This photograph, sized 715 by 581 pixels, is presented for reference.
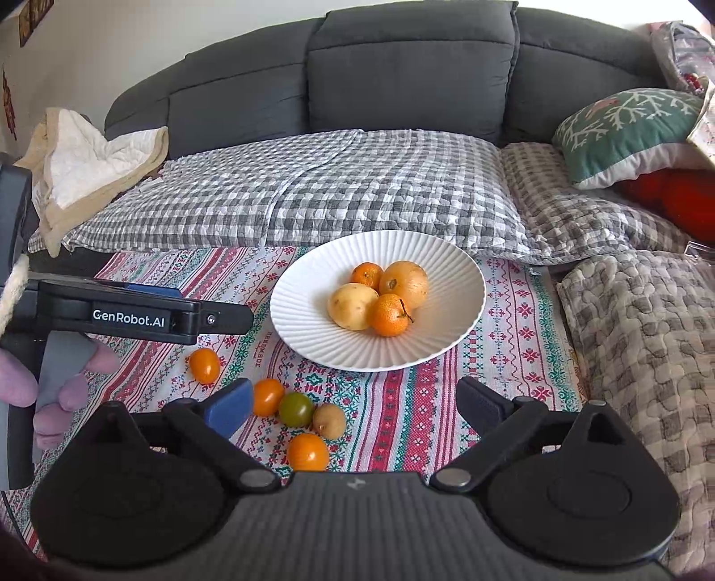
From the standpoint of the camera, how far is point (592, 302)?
27.6 centimetres

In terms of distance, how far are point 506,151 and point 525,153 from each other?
3.03 inches

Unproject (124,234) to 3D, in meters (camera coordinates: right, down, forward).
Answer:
(-0.500, -0.151, 0.587)

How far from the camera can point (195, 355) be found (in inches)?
11.92

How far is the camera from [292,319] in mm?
317

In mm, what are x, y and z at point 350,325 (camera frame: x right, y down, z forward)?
(-4, 21, 315)

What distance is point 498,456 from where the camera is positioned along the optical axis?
62 millimetres

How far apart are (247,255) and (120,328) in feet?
1.21

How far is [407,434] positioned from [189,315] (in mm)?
182

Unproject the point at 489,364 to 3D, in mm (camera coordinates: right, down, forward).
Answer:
(121, 55, 281)

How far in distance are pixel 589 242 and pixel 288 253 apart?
0.40 meters

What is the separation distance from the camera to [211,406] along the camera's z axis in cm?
9.6

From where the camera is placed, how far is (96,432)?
0.06 metres

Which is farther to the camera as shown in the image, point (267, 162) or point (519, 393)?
point (267, 162)

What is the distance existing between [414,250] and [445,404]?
195 millimetres

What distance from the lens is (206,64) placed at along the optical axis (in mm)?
903

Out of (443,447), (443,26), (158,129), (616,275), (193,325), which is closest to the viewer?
(193,325)

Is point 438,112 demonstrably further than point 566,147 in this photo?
Yes

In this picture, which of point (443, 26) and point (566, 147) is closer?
point (566, 147)

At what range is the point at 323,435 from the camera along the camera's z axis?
0.796 feet

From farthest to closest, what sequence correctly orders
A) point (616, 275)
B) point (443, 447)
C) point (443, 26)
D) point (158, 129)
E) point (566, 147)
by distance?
point (158, 129) → point (443, 26) → point (566, 147) → point (616, 275) → point (443, 447)

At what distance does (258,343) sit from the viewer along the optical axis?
0.33 m

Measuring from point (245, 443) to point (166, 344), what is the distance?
6.95 inches
